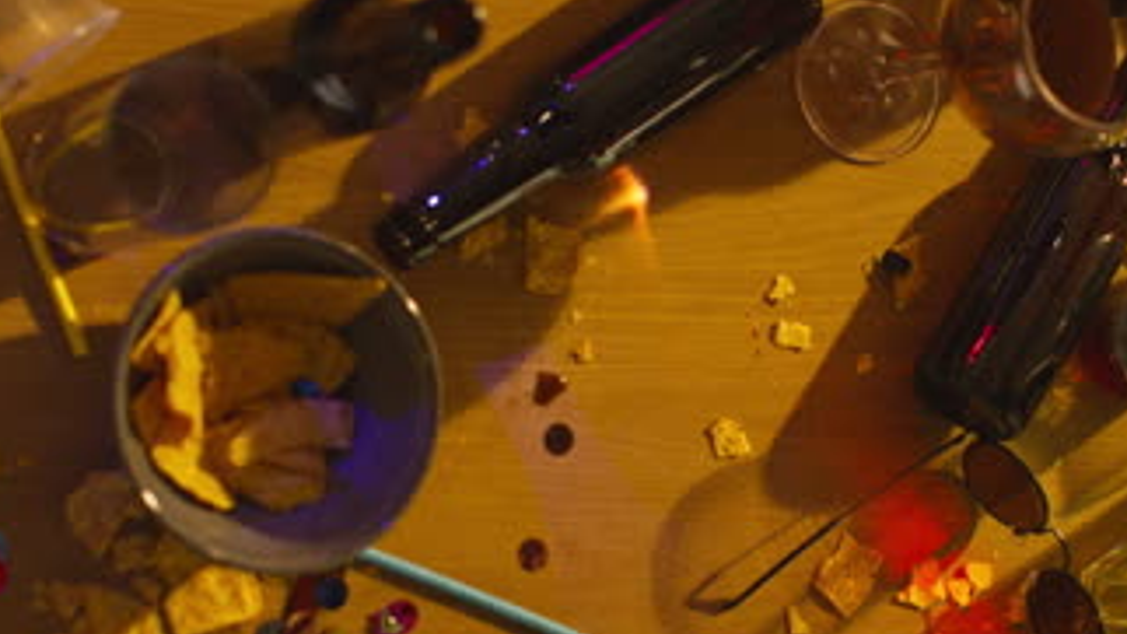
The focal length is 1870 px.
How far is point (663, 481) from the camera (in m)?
0.870
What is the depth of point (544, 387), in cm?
85.4
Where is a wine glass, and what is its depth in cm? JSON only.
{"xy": [1006, 50], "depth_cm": 79.8}
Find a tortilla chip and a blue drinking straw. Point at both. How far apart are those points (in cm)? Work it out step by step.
Tortilla chip: at (302, 295), depth ≈ 77.6 cm
Blue drinking straw: at (495, 607), depth ≈ 83.9 cm
Difference in the image plane ≈ 15.7 cm
Depth difference = 83.9 − 77.6 = 6.3 cm
Distance = √(difference in the image plane² + depth difference²) = √(15.7² + 6.3²) = 16.9 cm
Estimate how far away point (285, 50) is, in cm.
81.6
